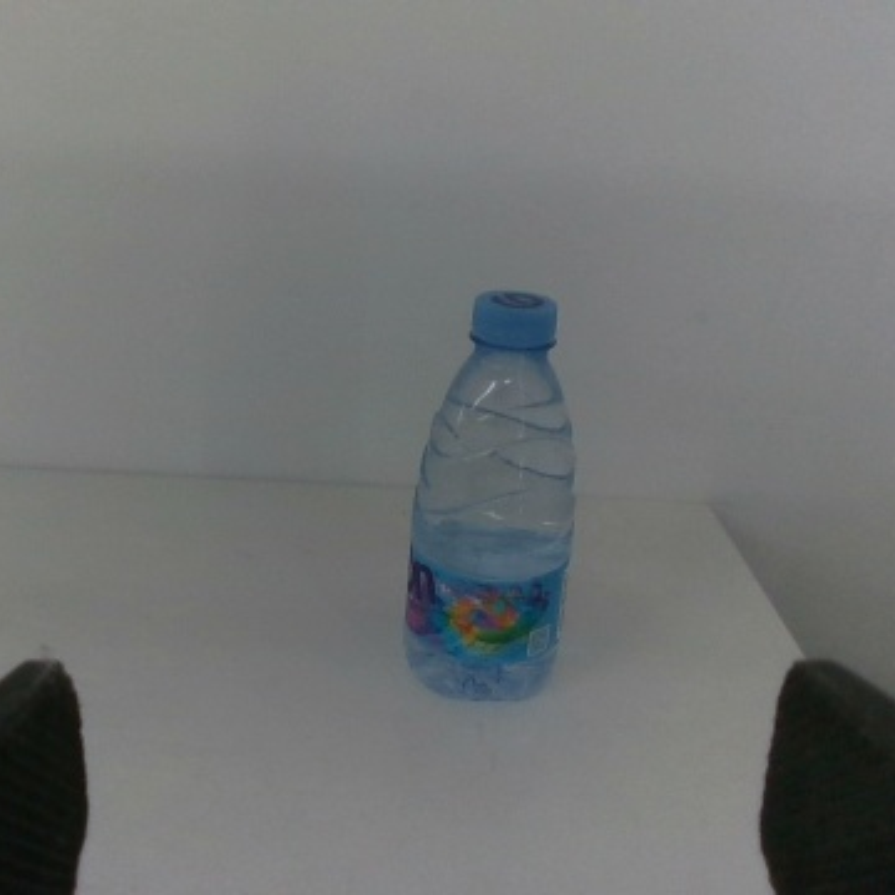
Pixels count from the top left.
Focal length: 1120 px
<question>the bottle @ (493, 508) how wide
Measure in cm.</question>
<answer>6.3</answer>
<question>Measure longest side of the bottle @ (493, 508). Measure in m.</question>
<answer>0.165</answer>
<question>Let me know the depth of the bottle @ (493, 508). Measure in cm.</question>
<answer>43.6</answer>
